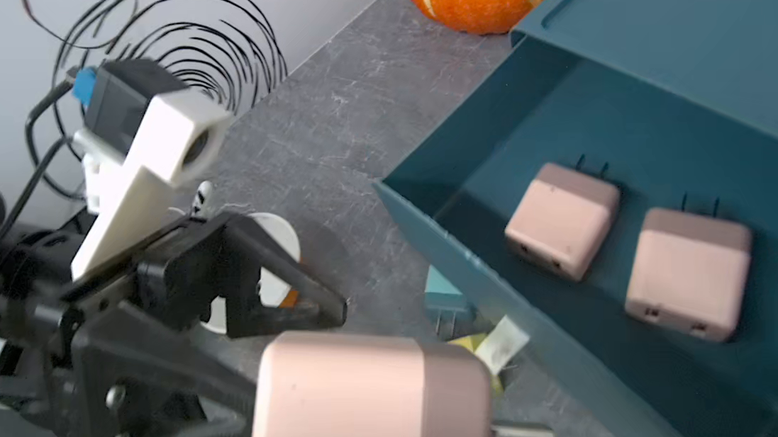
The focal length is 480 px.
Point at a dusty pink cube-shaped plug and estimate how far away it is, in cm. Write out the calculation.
Pixel: (568, 207)
Edges: (539, 264), (584, 174)
Span in pixels = sqrt((584 - 539)**2 + (264 - 174)**2) = 101 px
True span ~ 4.9 cm
Distance from the camera = focal length * true span / span in pixels = 480 * 4.9 / 101 = 23.3 cm
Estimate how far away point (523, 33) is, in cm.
25.8
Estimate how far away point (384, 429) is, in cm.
8.6
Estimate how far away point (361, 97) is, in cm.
60.8
